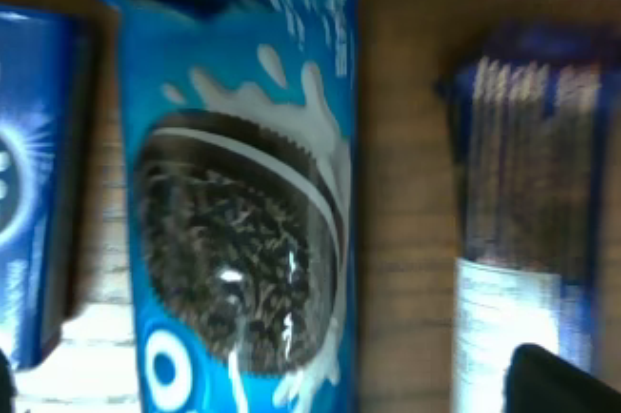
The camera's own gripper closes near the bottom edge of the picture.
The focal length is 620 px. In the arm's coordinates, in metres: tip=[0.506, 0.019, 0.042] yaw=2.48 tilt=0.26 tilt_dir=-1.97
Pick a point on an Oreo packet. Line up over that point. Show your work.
Oreo packet: pixel (237, 37)
Where the gripper would land: (254, 357)
Offset right in the picture ≈ -0.003 m
Offset up in the picture ≈ 0.055 m
Picture right, in the arm's axes = (cos(yaw), sin(yaw)) = (cos(2.48), sin(2.48)) = (-0.789, 0.614)
Picture up, in the arm's axes = (-sin(yaw), cos(yaw)) = (-0.614, -0.789)
Move = offset right * picture right + offset up * picture up = -0.003 * (-0.789, 0.614) + 0.055 * (-0.614, -0.789) = (-0.031, -0.045) m
Goal = tip + move = (0.506, 0.019) + (-0.031, -0.045) = (0.475, -0.026) m
Distance to move = sqrt((-0.031)^2 + (-0.045)^2) = 0.055 m
Lined up already (within 0.02 m)? 0.055 >= 0.02, so no
